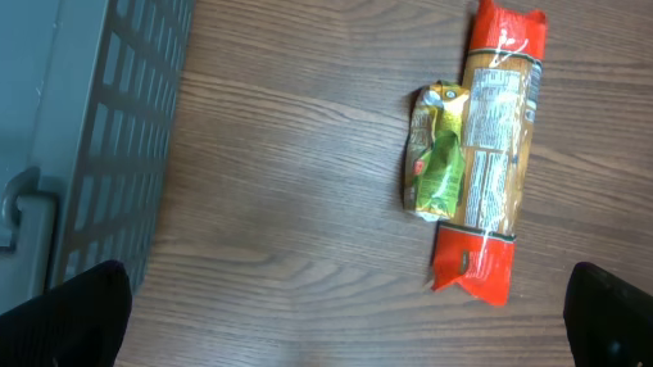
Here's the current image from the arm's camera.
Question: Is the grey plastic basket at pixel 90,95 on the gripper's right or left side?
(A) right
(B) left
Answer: (B)

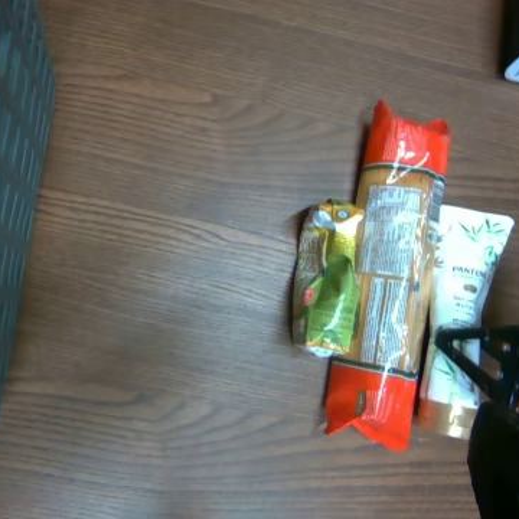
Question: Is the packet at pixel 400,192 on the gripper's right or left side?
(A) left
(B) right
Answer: (B)

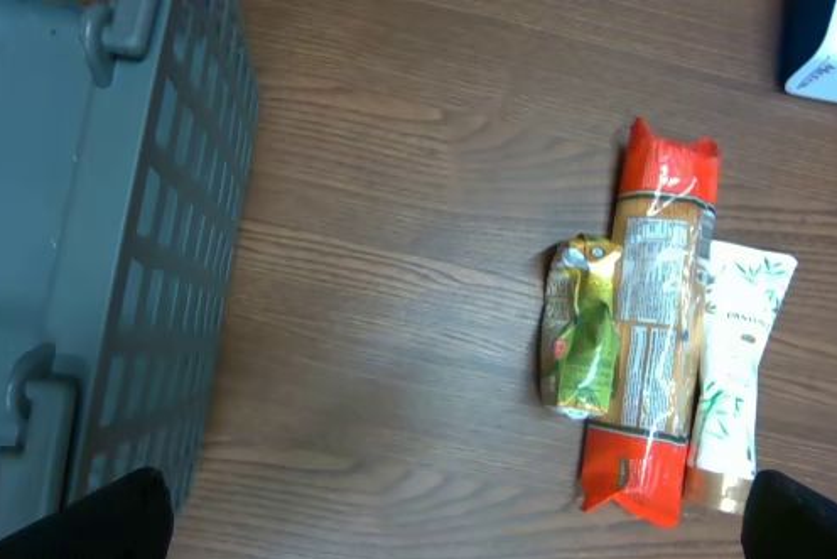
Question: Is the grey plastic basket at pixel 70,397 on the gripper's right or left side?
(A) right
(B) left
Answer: (B)

